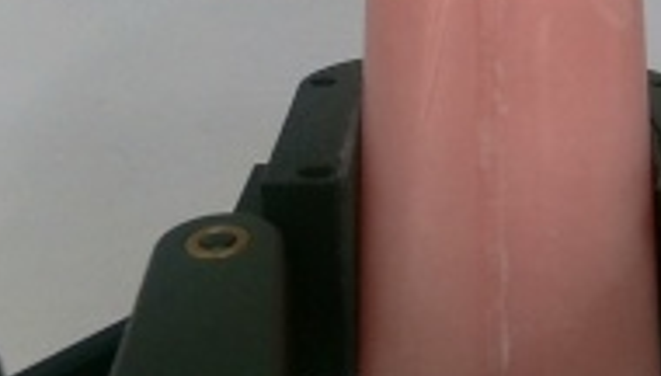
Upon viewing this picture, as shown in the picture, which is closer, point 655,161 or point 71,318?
point 655,161

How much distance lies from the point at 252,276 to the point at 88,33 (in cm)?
14.7

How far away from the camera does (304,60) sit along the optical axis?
0.194 m

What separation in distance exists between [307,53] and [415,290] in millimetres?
130

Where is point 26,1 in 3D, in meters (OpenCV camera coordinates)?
(-0.077, -0.048, 0.203)

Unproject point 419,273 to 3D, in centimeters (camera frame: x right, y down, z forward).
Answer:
(0.9, 0.8, 7.3)

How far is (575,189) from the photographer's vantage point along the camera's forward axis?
2.76 inches

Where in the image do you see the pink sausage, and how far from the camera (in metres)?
(509, 196), 0.070 metres

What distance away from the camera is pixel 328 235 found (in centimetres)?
7.9

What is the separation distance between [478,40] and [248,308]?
3.3 centimetres

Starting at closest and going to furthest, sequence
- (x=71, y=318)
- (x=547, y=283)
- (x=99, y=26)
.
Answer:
1. (x=547, y=283)
2. (x=71, y=318)
3. (x=99, y=26)

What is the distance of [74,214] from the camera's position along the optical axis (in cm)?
18.7

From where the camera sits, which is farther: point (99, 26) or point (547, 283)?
point (99, 26)

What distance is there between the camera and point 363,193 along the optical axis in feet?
0.276

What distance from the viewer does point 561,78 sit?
0.234 feet

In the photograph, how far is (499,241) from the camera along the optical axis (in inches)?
2.73

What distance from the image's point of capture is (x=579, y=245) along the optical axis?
6.9cm
